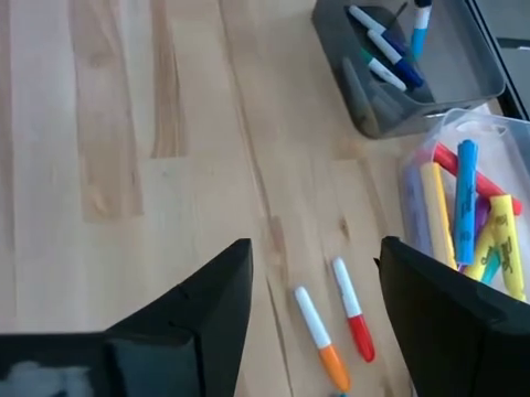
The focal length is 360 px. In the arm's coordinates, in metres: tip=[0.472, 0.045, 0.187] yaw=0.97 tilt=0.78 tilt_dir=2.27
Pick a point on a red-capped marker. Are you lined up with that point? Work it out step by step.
Red-capped marker: at (353, 309)
Spot straight below the gripper: (238, 310)
Offset right in the picture ≈ 0.096 m
Offset up in the picture ≈ 0.003 m
Picture right, in the arm's axes = (cos(yaw), sin(yaw)) = (cos(0.97), sin(0.97)) = (0.565, 0.825)
Picture up, in the arm's axes = (-sin(yaw), cos(yaw)) = (-0.825, 0.565)
Move = offset right * picture right + offset up * picture up = 0.096 * (0.565, 0.825) + 0.003 * (-0.825, 0.565) = (0.052, 0.081) m
Target = tip + move = (0.472, 0.045) + (0.052, 0.081) = (0.524, 0.126) m
Distance to move = sqrt(0.052^2 + 0.081^2) = 0.096 m
Lined up (within 0.02 m)? 0.096 >= 0.02, so no
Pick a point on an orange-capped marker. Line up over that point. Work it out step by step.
Orange-capped marker: at (314, 329)
Spot straight below the gripper: (238, 310)
Offset right in the picture ≈ 0.060 m
Offset up in the picture ≈ -0.013 m
Picture right, in the arm's axes = (cos(yaw), sin(yaw)) = (cos(0.97), sin(0.97)) = (0.565, 0.825)
Picture up, in the arm's axes = (-sin(yaw), cos(yaw)) = (-0.825, 0.565)
Move = offset right * picture right + offset up * picture up = 0.060 * (0.565, 0.825) + (-0.013) * (-0.825, 0.565) = (0.045, 0.042) m
Target = tip + move = (0.472, 0.045) + (0.045, 0.042) = (0.517, 0.087) m
Distance to move = sqrt(0.045^2 + 0.042^2) = 0.062 m
Lined up before moving (within 0.02 m)? 0.062 >= 0.02, so no
